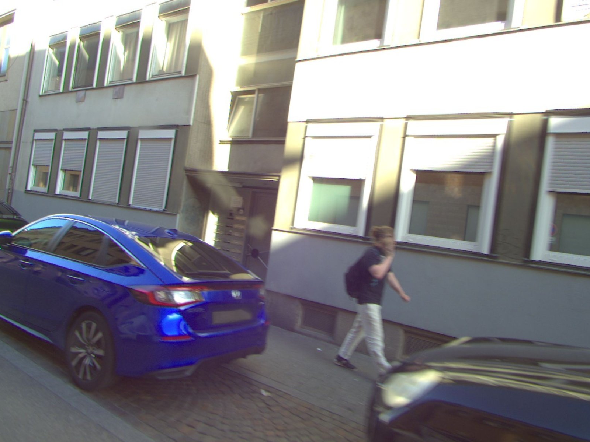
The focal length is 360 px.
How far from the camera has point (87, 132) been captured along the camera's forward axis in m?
9.19

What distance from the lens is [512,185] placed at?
4.28 m

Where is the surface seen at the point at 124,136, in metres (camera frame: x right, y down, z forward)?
(-3.88, -1.86, 8.39)

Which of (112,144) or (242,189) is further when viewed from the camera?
(112,144)

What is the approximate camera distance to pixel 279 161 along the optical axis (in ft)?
22.9

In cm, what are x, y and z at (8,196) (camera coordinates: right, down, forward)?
(-852, -69, 1097)

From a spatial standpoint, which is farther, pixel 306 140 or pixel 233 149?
pixel 233 149

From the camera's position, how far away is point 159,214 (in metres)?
7.50

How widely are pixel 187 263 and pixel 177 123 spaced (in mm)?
4757

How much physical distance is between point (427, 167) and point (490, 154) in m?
0.74

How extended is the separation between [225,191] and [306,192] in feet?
8.19

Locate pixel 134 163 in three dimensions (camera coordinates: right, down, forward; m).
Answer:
(-3.48, -1.20, 7.99)

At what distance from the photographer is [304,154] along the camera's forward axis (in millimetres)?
5782

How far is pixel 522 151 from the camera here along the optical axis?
4290 mm

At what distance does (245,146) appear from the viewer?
7.47 metres

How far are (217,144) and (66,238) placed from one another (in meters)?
4.46

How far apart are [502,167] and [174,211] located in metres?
5.70

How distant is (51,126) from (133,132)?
12.2ft

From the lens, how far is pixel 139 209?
785 cm

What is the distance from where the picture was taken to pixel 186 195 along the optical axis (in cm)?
730

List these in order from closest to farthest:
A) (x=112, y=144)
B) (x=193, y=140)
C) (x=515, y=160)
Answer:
(x=515, y=160) → (x=193, y=140) → (x=112, y=144)

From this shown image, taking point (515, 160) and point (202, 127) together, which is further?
point (202, 127)

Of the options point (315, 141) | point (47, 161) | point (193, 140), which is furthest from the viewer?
point (47, 161)
